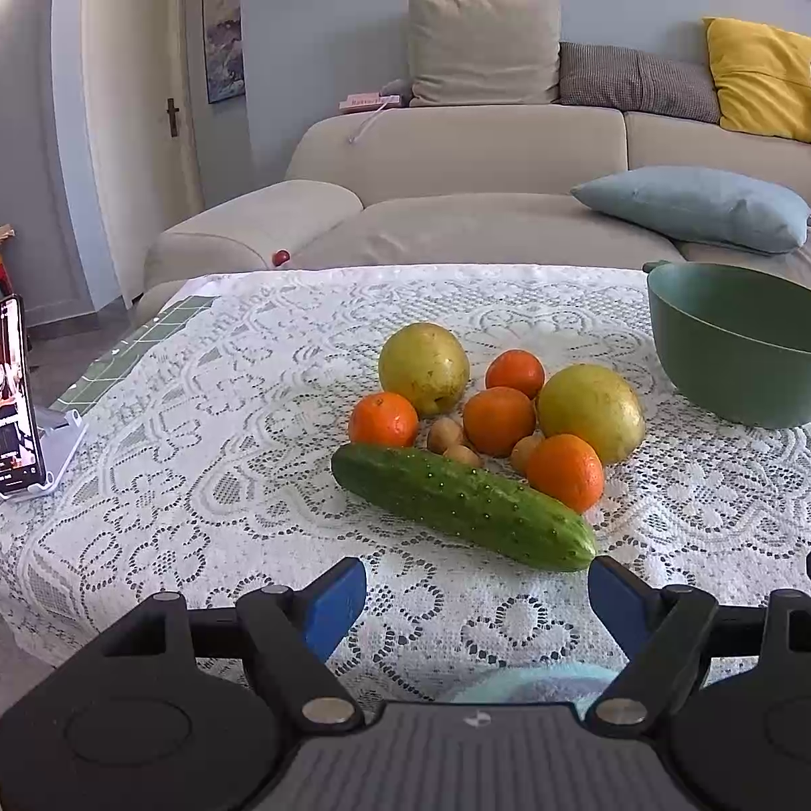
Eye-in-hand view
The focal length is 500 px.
**If the camera can't move and both are equally far away, which of the blue cushion located at (691,203) or the cucumber located at (475,506) would need a more telephoto setting to fill the picture?**
the cucumber

**Which would more easily pass through a narrow gap, the cucumber located at (475,506) or the blue cushion located at (691,203)?**
the cucumber

